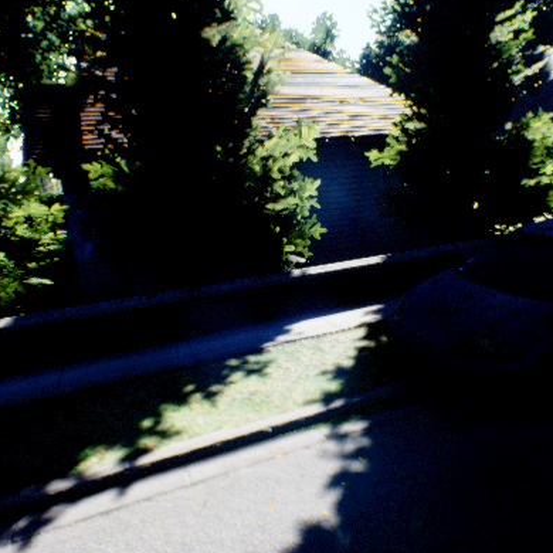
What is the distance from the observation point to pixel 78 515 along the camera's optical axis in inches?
156

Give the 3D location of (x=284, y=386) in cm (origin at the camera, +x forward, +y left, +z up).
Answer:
(552, -12, -131)

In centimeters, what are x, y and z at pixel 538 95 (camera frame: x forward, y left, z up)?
(3307, -2034, 1405)

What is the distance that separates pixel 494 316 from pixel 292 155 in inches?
199

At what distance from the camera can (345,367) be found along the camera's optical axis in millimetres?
5820

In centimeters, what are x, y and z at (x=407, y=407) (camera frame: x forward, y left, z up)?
(492, -146, -143)

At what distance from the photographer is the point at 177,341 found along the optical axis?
7569 millimetres

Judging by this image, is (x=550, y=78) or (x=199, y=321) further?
(x=550, y=78)

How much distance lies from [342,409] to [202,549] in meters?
2.05

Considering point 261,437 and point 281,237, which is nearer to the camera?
point 261,437

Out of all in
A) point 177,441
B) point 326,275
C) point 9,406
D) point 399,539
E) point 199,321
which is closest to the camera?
point 399,539

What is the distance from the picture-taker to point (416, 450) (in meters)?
4.18

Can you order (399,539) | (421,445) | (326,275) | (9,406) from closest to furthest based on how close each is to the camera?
1. (399,539)
2. (421,445)
3. (9,406)
4. (326,275)

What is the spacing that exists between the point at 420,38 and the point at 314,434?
9.47 metres

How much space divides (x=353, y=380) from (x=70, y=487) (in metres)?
3.06

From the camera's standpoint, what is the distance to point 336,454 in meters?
4.29

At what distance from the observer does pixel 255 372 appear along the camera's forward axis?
19.7 feet

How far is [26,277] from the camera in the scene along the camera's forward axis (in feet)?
27.8

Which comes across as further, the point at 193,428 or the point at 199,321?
the point at 199,321

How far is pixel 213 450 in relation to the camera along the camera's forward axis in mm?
4550

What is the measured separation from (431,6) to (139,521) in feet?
36.8

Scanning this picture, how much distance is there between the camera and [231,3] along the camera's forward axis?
27.1ft

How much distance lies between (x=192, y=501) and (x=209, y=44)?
7.77 metres
